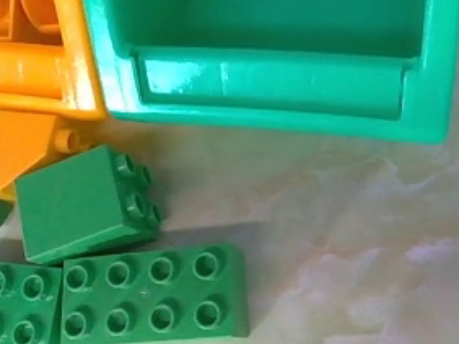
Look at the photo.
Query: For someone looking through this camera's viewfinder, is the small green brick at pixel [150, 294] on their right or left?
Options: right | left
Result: left
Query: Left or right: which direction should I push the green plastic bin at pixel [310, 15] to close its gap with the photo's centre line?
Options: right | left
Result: left
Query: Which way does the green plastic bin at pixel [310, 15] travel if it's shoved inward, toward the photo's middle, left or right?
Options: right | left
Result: left
